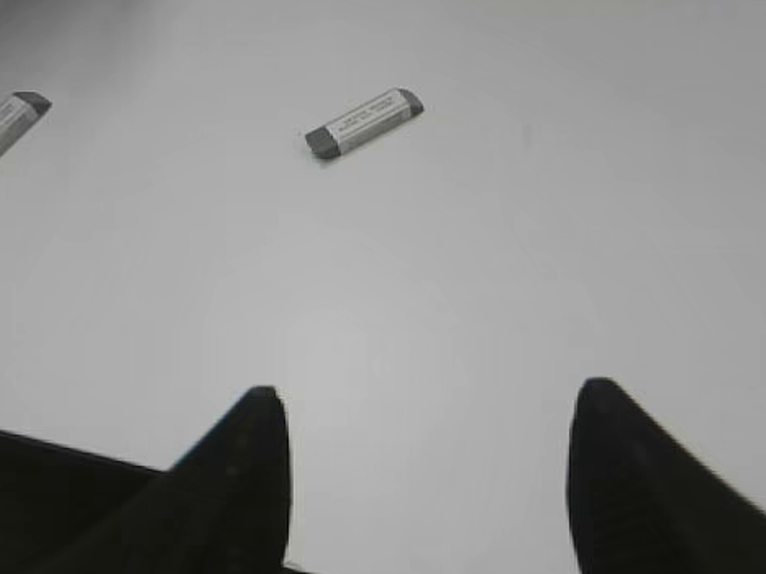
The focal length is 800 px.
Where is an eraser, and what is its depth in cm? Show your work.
Position in the image: (394, 107)
Edge pixels: (313, 150), (415, 97)
Apparent size = √((415 − 313)² + (150 − 97)²) = 115 px
Physical size ≈ 6.1 cm
Distance = focal length × physical size / apparent size = 800 × 6.1 / 115 = 42.4 cm
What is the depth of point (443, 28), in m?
0.453
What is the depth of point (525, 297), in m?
0.371
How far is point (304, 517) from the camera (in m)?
0.329
